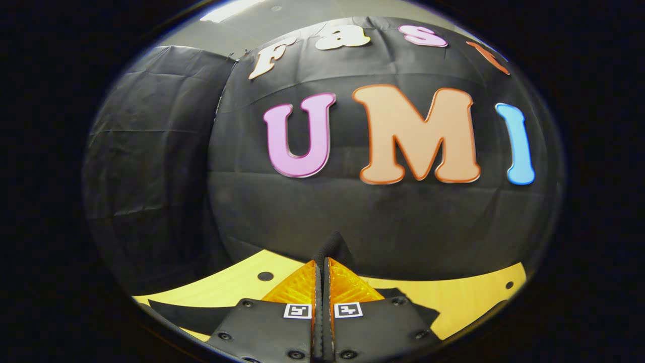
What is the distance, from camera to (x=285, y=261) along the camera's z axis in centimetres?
53.2

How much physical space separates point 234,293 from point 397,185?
0.54 m

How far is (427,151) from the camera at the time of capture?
0.34 m

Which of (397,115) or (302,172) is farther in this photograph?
(302,172)

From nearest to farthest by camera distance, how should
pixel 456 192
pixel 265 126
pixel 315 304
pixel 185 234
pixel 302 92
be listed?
pixel 315 304 < pixel 456 192 < pixel 302 92 < pixel 265 126 < pixel 185 234

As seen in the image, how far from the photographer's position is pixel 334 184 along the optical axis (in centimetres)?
46.7

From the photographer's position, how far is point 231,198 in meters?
0.64

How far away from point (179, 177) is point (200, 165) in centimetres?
15.2

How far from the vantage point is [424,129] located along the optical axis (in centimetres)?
33.1

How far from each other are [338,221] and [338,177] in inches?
5.77

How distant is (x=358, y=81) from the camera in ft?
1.23

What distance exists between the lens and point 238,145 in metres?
0.59

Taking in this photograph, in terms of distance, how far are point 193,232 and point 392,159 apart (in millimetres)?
1000

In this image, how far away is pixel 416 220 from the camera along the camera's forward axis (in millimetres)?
384

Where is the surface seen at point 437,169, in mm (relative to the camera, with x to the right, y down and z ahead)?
(301, -80, 340)

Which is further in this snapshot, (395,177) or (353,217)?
(353,217)

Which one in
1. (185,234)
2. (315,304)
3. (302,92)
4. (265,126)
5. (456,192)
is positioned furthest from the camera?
(185,234)

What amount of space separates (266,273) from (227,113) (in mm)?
785

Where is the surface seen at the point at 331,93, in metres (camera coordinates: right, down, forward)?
(0.039, -0.361, 0.418)

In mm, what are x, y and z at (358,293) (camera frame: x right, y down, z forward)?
(22, 62, 77)

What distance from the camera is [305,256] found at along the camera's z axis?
1.790 feet

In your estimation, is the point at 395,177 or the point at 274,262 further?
the point at 274,262

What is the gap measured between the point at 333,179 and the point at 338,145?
0.11 m
